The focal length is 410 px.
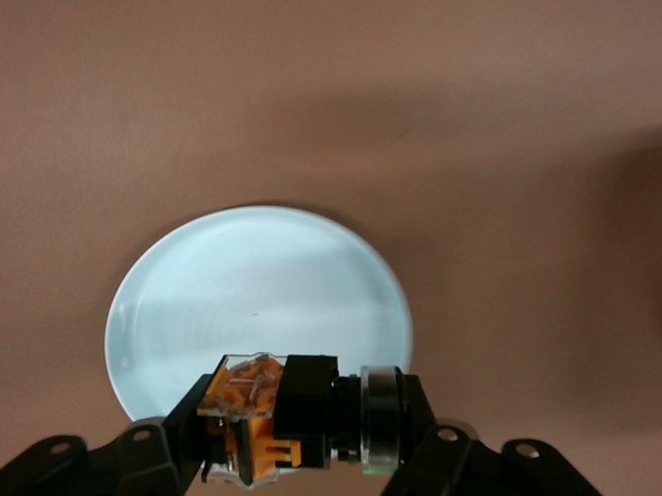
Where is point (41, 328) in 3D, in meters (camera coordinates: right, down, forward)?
(-0.179, 0.050, 0.248)

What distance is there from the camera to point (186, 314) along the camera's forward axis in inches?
10.01

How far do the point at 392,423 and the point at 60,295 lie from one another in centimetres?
22.1

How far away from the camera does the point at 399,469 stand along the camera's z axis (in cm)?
9.0

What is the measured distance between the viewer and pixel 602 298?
302 mm

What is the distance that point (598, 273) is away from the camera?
0.295 metres

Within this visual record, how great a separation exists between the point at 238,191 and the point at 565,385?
294 mm

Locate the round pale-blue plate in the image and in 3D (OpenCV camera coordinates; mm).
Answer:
(256, 279), at (-46, 20, 254)

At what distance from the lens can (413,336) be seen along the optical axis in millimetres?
287

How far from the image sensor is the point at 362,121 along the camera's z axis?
0.793ft

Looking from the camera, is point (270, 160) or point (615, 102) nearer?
point (270, 160)

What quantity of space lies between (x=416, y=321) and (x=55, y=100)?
0.835 feet

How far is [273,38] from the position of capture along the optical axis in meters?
0.223

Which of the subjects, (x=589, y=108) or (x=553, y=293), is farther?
(x=553, y=293)

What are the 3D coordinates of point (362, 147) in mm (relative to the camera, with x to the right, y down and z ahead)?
(19, -61, 246)

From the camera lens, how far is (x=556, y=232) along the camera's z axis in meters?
0.281

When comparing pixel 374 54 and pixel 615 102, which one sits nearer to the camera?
pixel 374 54

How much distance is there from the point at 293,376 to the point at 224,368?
0.090 feet
